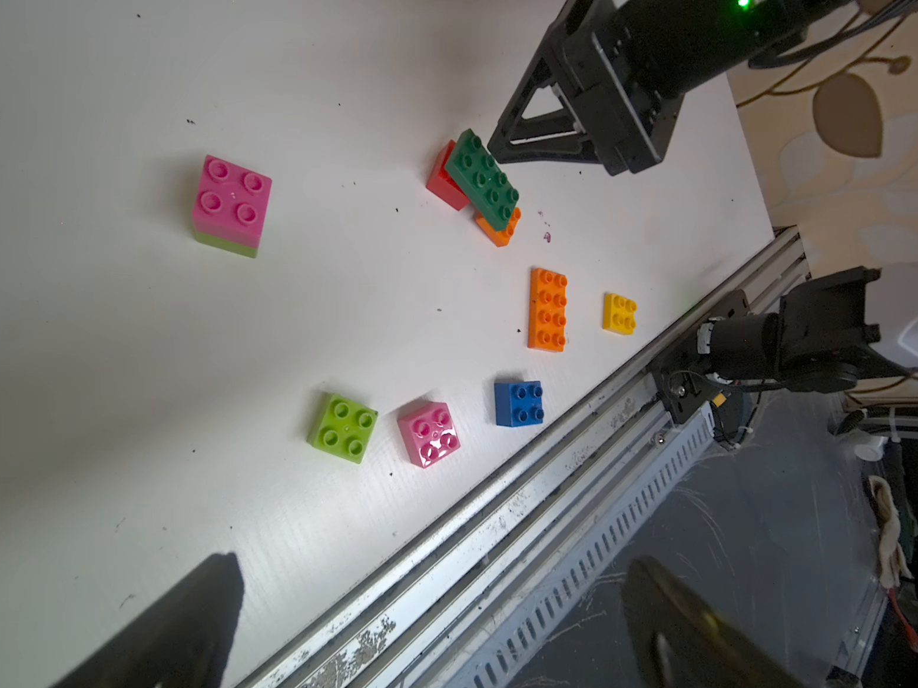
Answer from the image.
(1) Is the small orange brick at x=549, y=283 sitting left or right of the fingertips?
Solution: right
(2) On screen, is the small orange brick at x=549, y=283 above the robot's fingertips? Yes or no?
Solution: yes
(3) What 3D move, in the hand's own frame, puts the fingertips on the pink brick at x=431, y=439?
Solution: right 0.1 cm, down 7.9 cm, forward 14.7 cm
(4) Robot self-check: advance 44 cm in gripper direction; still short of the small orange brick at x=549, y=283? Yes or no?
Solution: no
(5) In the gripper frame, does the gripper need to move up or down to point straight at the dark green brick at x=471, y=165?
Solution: up
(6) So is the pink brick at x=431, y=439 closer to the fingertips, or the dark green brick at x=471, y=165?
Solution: the pink brick
